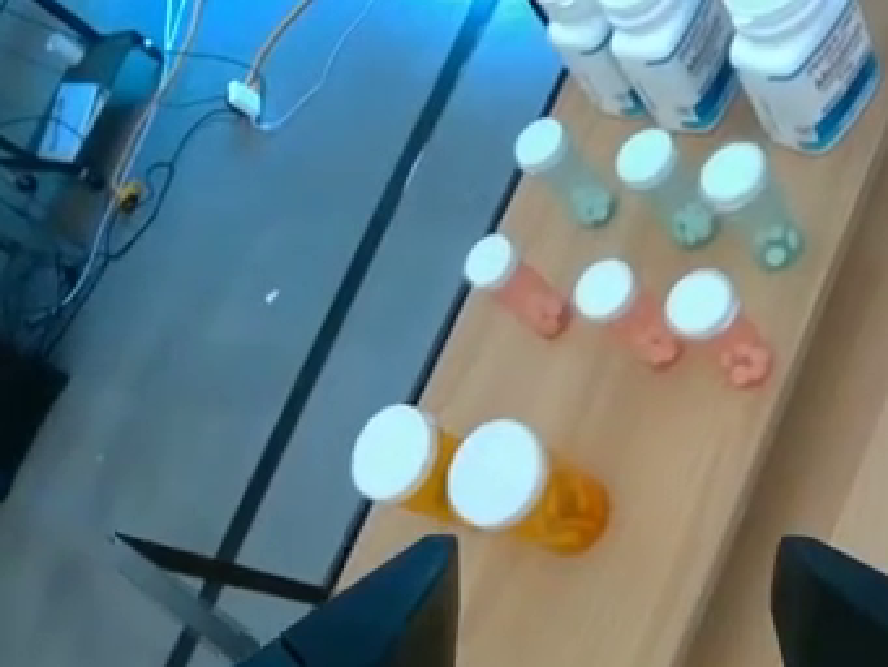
(1) For the white bottle at x=805, y=58, what's the left/right correction for the gripper in cm? Answer in a sentence.
Solution: It's 9.7 cm to the right.
(2) Is the arm lined up on the white cap at x=498, y=467, give or take 5 cm?
Solution: No
(3) Advance the TCP 10 cm along its approach direction: would it remain short of the white bottle at x=805, y=58?
Solution: Yes
(4) image from the wrist: is it up or down to get on the white bottle at x=805, y=58
Answer in a sentence.
Solution: I'd say up.
(5) I need the approach-axis distance from the fingertips to the white cap at x=498, y=467. [cm] Tell me briefly.
Solution: Estimated 21.9 cm.
